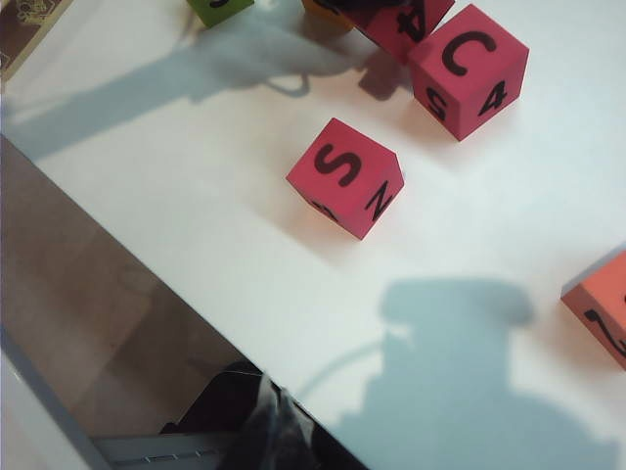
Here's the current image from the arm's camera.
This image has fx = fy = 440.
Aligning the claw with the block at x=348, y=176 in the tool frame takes 2.3 centimetres right and 3.0 centimetres down.
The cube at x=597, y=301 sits 21.6 centimetres from the camera.
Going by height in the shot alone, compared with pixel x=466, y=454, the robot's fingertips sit higher.
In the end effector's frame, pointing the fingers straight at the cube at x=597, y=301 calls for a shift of 14.1 centimetres right and 5.9 centimetres down.
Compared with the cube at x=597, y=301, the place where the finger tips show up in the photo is lower.
